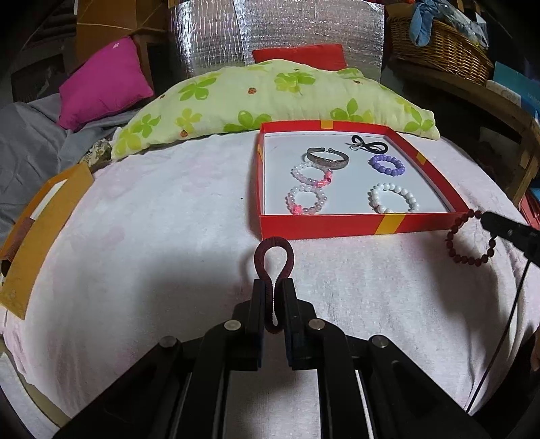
distance from camera to the red tray seen at (x=338, y=227)?

~0.182 meters.

Does the camera see the pale pink blanket seen at (x=169, y=216) at a greater distance than the spot at (x=365, y=361)? Yes or no?

Yes.

Tell me by how much the spot at (x=210, y=136) is farther from the camera than the spot at (x=100, y=272).

~0.234 meters.

Are the camera and the spot at (x=324, y=248) separated by more than 0.08 meters? Yes or no?

Yes.

Who's farther from the camera here, the spot at (x=197, y=61) or the spot at (x=118, y=237)?

The spot at (x=197, y=61).

Guess how far the spot at (x=409, y=214) is from the lens.

~0.169 meters.

